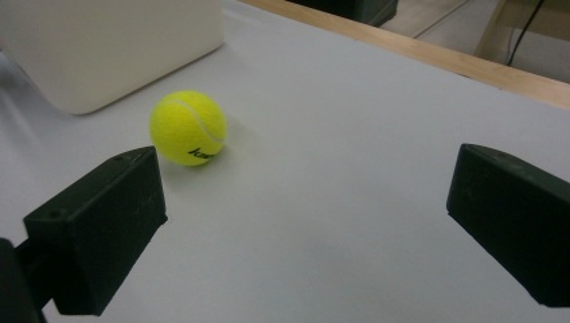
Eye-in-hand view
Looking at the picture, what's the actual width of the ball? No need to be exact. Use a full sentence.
The ball has a width of 63 millimeters.
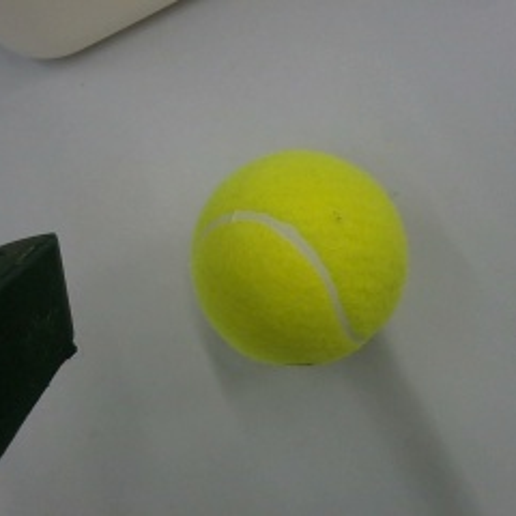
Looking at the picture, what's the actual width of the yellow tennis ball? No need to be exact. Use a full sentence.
The yellow tennis ball has a width of 61 millimeters.
